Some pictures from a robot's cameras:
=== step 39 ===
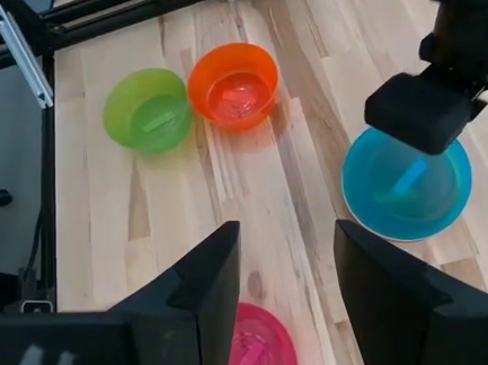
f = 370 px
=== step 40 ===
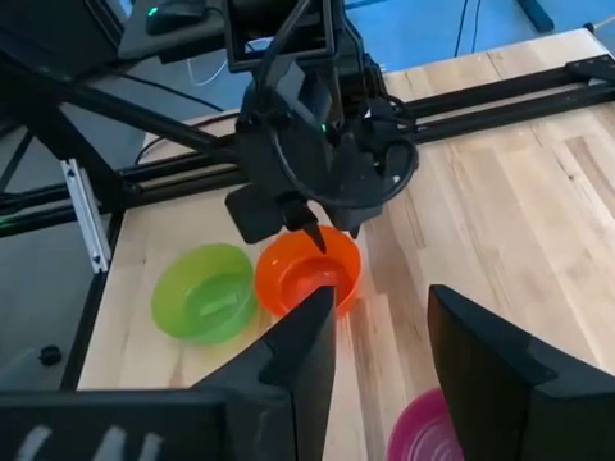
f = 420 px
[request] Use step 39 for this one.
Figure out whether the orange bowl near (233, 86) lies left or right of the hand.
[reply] left
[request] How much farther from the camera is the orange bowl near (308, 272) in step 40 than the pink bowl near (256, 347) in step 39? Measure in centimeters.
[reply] 10.5
